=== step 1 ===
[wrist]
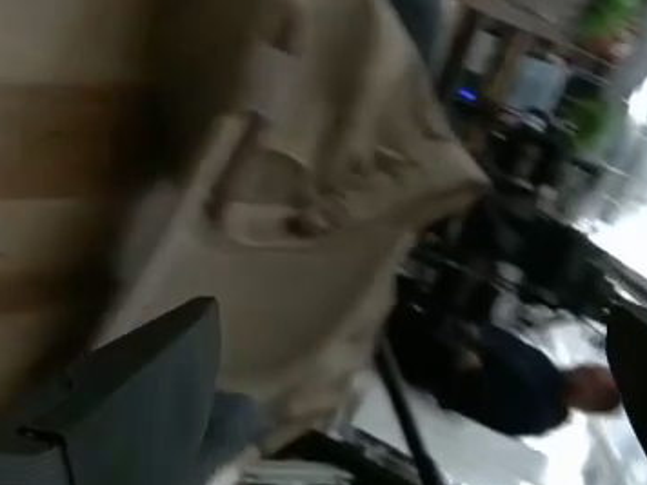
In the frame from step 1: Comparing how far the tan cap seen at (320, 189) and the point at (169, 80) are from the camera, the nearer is the point at (169, 80).
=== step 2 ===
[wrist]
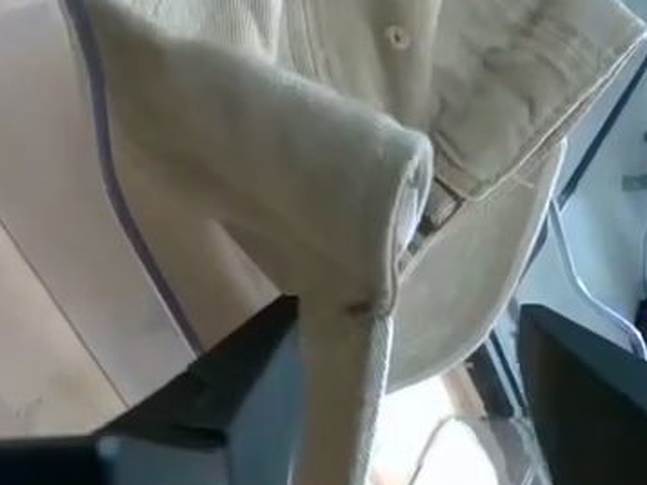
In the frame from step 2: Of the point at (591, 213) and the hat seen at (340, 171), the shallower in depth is the hat seen at (340, 171).
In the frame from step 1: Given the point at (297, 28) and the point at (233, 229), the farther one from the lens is the point at (233, 229).
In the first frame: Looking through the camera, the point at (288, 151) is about 11 in away.
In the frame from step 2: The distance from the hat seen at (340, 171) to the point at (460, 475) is 12 in.
